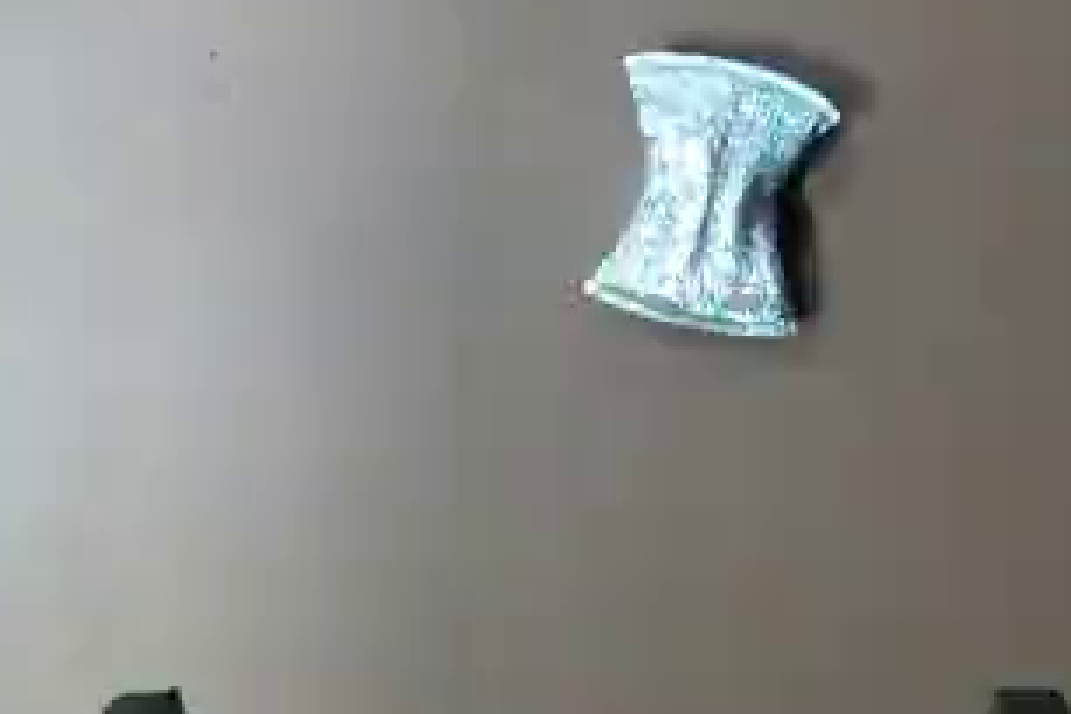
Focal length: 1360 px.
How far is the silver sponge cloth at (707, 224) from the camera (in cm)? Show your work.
Actual size ≈ 11.9 cm
Edge pixels: (690, 326), (737, 61)
Size in the image = √((737 - 690)² + (326 - 61)²) = 269 px
Depth = focal length × actual size / size in the image = 1360 × 11.9 / 269 = 60.2 cm
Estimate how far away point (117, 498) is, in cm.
64.5
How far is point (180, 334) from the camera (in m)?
0.631
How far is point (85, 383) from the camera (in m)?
0.637
